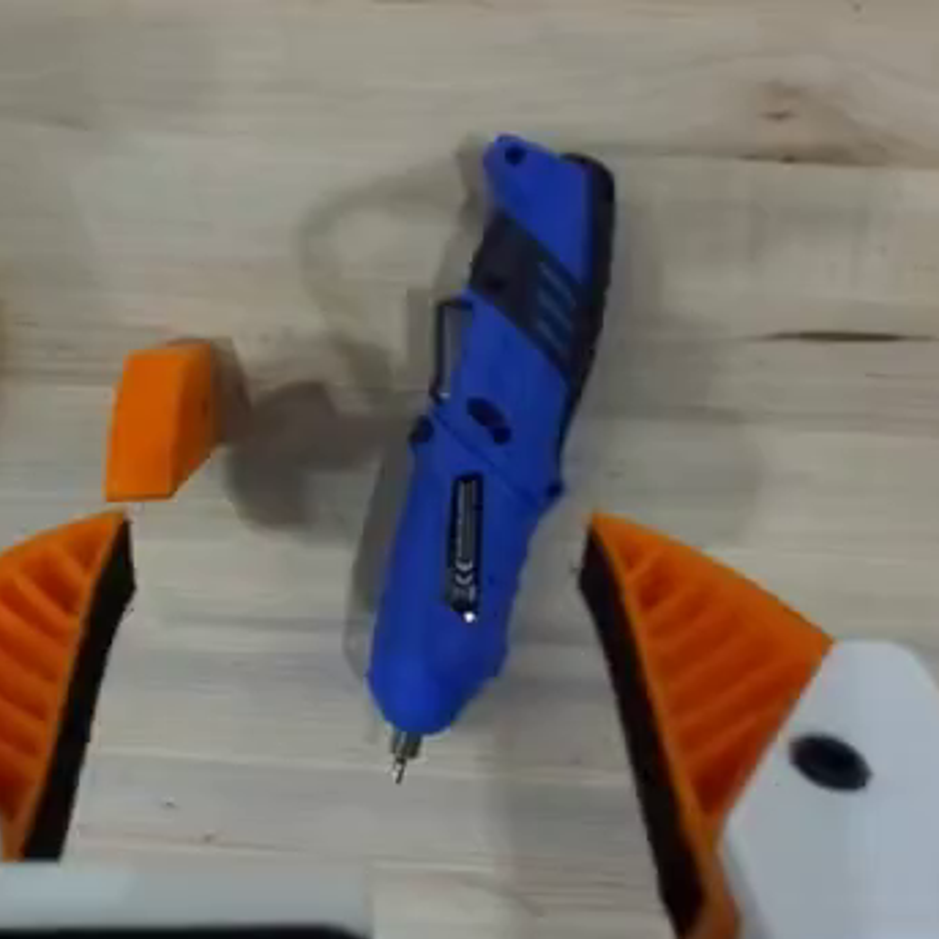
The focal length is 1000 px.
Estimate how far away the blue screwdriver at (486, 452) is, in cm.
35.5
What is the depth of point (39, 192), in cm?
35.5
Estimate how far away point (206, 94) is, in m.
0.35
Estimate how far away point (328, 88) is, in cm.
34.5
